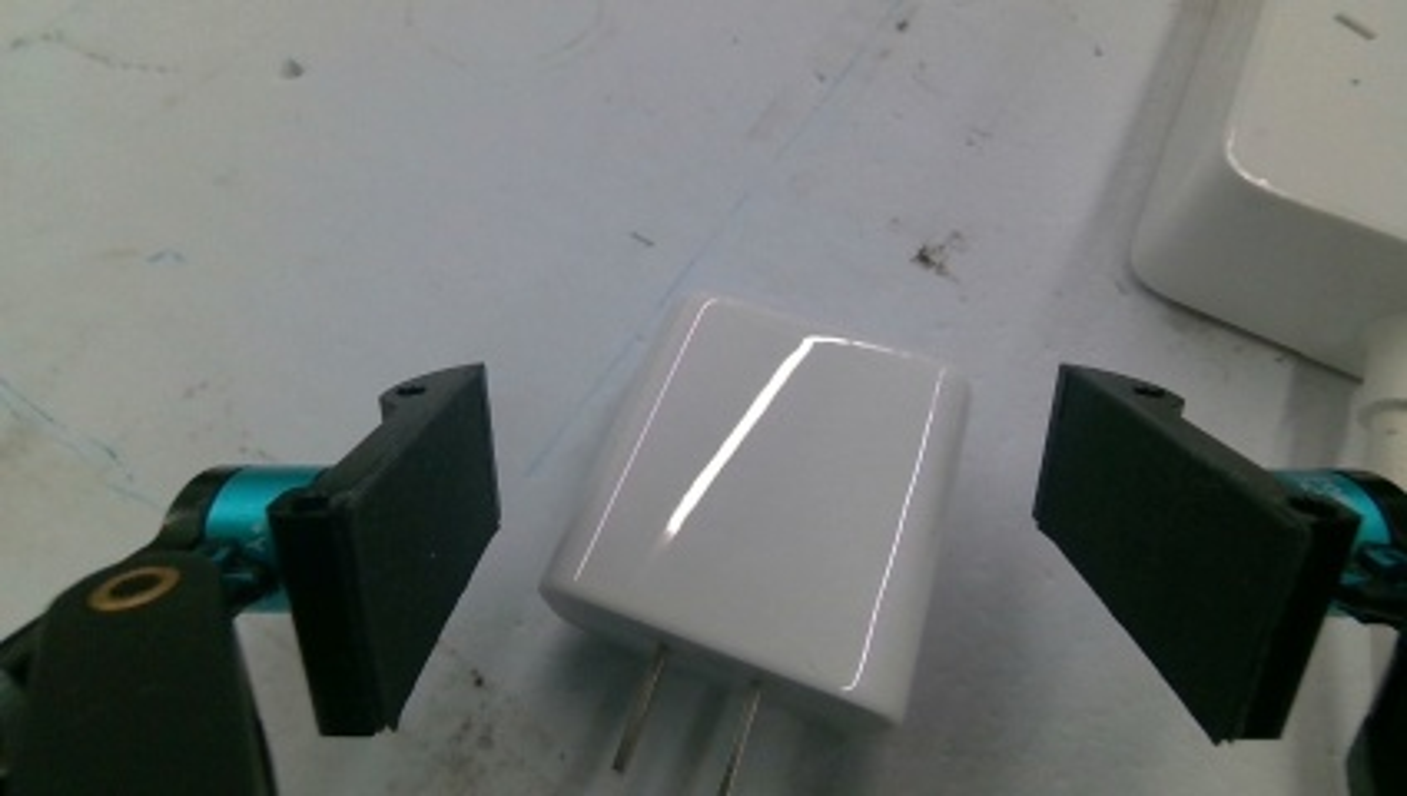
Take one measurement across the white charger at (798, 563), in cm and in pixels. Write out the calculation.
Physical span ≈ 4.5 cm
Edges: (583, 510), (928, 596)
Span in pixels = √((928 − 583)² + (596 − 510)²) = 356 px
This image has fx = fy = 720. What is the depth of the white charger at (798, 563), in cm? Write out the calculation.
Distance = focal length × physical span / span in pixels = 720 × 4.5 / 356 = 9.1 cm
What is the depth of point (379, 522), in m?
0.070
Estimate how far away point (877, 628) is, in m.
0.085
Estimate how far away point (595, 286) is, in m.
0.142
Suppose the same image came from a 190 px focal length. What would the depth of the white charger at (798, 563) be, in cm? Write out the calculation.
Distance = focal length × physical span / span in pixels = 190 × 4.5 / 356 = 2.4 cm
